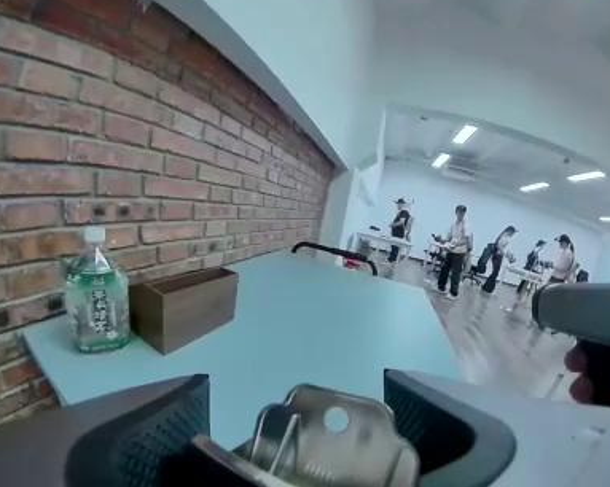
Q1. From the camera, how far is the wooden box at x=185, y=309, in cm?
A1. Around 35.7 centimetres.

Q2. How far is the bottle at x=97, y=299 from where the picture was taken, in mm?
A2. Around 268 millimetres.

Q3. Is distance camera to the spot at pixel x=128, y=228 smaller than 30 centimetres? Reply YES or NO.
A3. NO.

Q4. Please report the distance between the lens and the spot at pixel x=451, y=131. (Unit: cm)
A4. Around 417.7 centimetres.

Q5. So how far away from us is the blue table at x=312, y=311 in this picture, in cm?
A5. Around 63.5 centimetres.

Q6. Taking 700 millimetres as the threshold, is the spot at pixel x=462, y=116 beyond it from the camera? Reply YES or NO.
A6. YES.

